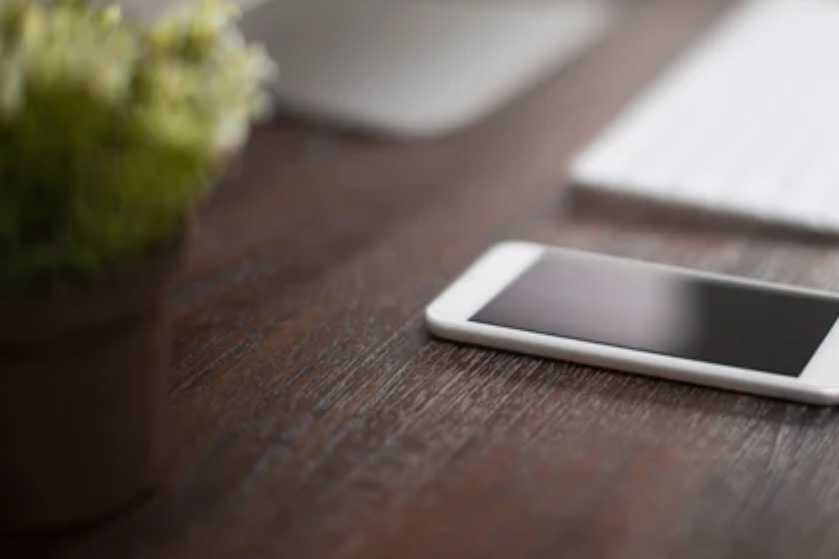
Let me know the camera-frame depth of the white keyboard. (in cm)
Approximately 100.8 cm.
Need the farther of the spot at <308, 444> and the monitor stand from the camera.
The monitor stand.
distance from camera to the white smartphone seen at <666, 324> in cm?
Approximately 82.5 cm.
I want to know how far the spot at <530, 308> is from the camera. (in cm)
Approximately 83.5 cm.
